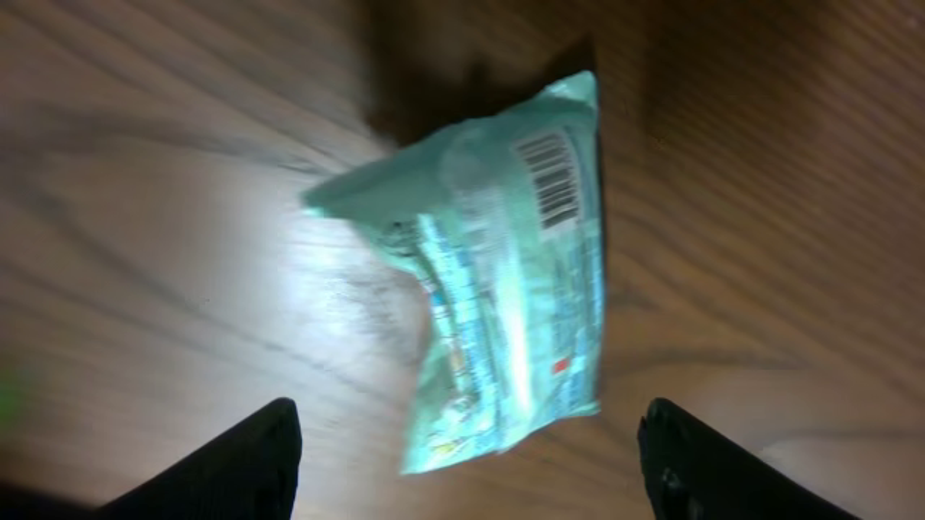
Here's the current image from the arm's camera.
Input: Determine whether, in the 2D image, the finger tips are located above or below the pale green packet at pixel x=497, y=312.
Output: below
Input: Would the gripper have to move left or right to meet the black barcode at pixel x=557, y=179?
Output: right
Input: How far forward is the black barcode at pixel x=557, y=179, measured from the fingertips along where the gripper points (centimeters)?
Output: 3.7 cm
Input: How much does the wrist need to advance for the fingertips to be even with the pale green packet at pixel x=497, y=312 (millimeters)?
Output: 26 mm
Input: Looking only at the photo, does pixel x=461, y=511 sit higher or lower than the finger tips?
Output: lower
